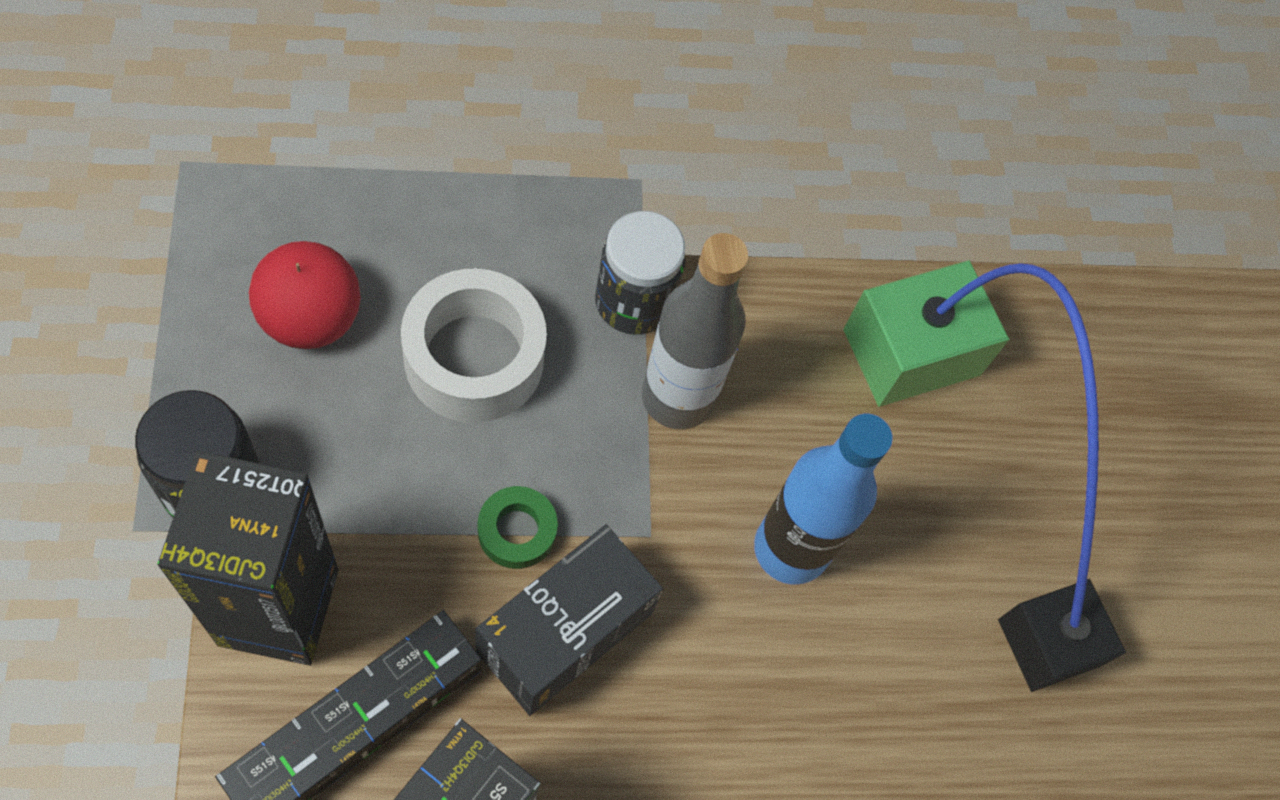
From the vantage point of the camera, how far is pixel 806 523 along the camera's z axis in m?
0.94

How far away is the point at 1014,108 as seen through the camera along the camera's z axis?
2.29m

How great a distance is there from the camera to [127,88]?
6.974 ft

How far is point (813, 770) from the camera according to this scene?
1.00 m

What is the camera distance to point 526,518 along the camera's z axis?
105.7cm

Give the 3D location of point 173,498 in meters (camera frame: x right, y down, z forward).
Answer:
(-0.323, 0.068, 0.961)

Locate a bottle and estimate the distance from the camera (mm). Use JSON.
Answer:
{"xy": [697, 338], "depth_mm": 962}

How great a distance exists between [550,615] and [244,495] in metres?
0.23

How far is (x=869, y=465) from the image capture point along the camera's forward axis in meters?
0.87

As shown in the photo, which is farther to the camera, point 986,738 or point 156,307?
point 156,307

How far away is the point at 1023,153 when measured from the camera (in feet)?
7.40

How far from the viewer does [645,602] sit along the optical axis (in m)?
0.97

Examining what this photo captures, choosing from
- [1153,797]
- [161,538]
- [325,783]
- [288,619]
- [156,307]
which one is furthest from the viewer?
[156,307]

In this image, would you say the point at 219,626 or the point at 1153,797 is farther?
the point at 1153,797

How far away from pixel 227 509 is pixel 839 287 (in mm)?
561

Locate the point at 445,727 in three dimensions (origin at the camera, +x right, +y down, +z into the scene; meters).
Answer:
(-0.139, 0.234, 0.990)

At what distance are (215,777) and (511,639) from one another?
21.5cm

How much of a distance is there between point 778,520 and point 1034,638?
0.693ft
